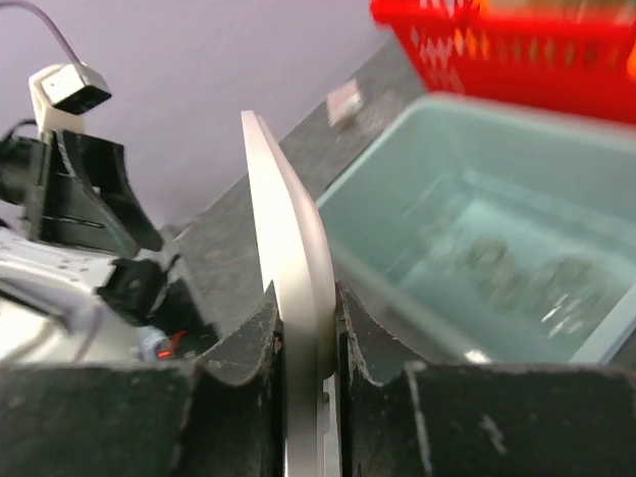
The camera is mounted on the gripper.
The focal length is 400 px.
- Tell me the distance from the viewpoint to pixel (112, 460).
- 3.0 cm
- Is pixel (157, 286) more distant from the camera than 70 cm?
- nope
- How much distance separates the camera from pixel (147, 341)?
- 69.1 cm
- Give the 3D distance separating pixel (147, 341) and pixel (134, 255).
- 40.0 cm
